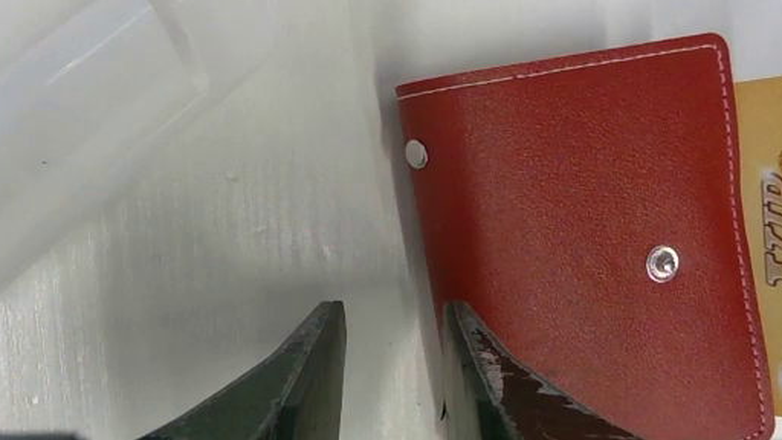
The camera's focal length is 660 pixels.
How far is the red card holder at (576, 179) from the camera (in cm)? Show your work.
True size ≈ 7.5 cm
Edge pixels: (430, 278), (744, 236)
Apparent size = √((744 - 430)² + (278 - 236)²) = 317 px
Distance from the camera = focal length × true size / apparent size = 660 × 7.5 / 317 = 15.6 cm
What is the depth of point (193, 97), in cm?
13.5
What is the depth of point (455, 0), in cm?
16.0
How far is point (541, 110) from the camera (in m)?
0.148
